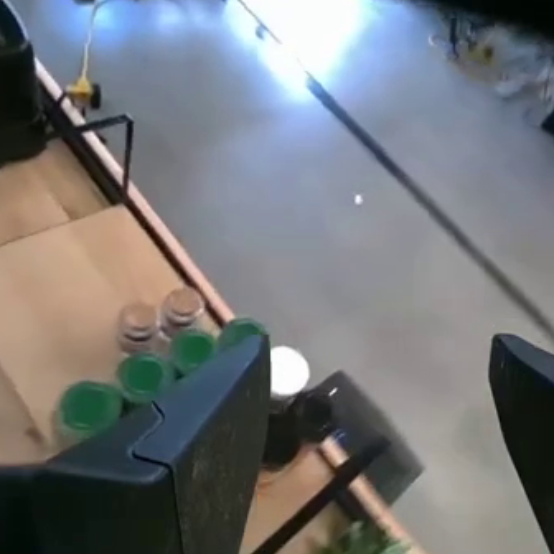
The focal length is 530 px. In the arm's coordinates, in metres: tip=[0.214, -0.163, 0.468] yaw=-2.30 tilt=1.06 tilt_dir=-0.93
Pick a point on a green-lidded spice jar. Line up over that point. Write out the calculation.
Green-lidded spice jar: at (145, 371)
Where the gripper would land: below the picture
Gap right in the picture ≈ -0.055 m
Gap up in the picture ≈ 0.144 m
Picture right, in the arm's axes = (cos(yaw), sin(yaw)) = (cos(-2.30), sin(-2.30)) = (-0.666, -0.746)
Picture up, in the arm's axes = (-sin(yaw), cos(yaw)) = (0.746, -0.666)
Move = gap right × picture right + gap up × picture up = -0.055 × (-0.666, -0.746) + 0.144 × (0.746, -0.666) = (0.144, -0.055) m
New position = tip + move = (0.214, -0.163) + (0.144, -0.055) = (0.358, -0.218) m
Length of the move = √(0.144² + (-0.055)²) = 0.154 m
Lined up before moving (within 0.02 m)? 0.154 ≥ 0.02, so no
